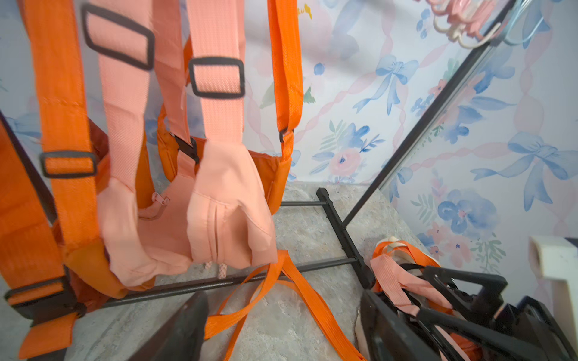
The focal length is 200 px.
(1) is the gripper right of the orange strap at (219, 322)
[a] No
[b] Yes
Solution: b
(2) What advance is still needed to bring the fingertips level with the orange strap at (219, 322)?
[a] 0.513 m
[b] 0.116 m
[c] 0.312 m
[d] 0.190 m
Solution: b
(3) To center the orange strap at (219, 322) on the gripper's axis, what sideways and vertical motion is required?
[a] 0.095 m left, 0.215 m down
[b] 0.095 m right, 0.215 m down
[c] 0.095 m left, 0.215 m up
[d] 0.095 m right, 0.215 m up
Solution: a
